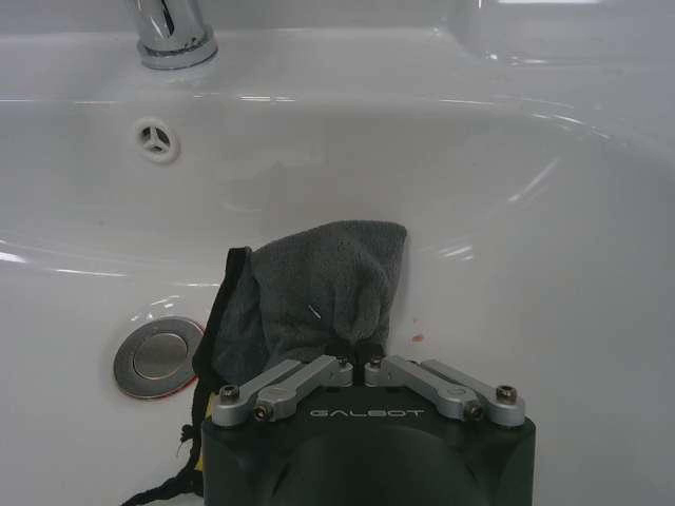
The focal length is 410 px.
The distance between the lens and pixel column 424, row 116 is 22.5 cm.
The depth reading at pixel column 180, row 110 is 24.1 cm.
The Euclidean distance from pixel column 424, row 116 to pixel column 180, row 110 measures 14.0 cm.
